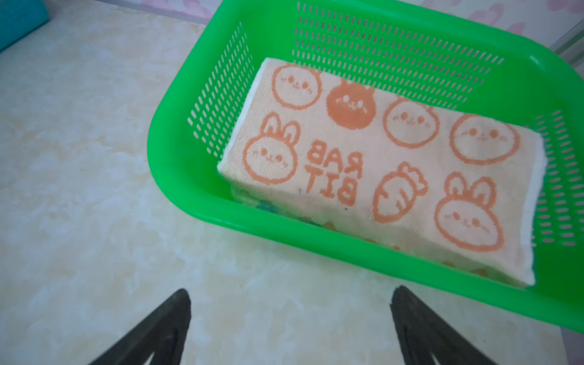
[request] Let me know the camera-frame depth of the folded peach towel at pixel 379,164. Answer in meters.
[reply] 0.192
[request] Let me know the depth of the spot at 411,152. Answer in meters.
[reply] 0.194
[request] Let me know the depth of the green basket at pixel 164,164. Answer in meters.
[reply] 0.143
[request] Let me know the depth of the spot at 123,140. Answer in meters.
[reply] 0.251
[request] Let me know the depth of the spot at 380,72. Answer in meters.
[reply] 0.273
